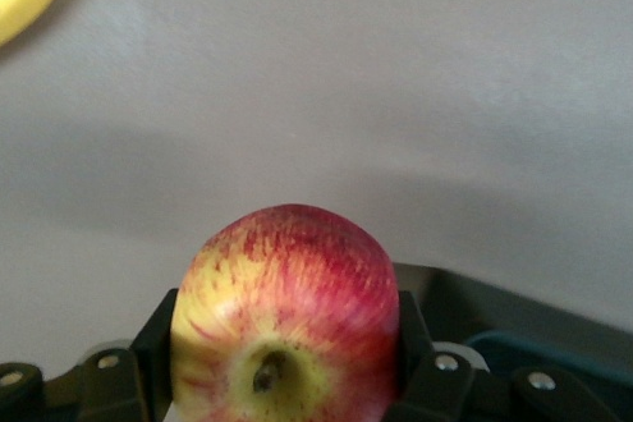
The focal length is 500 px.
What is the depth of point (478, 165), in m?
0.334
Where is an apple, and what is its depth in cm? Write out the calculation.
Position in the image: (287, 312)
Edges: (171, 324), (398, 324)
Size in the image = 398 − 171 = 227 px
Real size ≈ 6.0 cm
Distance = focal length × real size / size in the image = 500 × 6.0 / 227 = 13.2 cm
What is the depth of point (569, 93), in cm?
32.9
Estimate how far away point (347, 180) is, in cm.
33.2
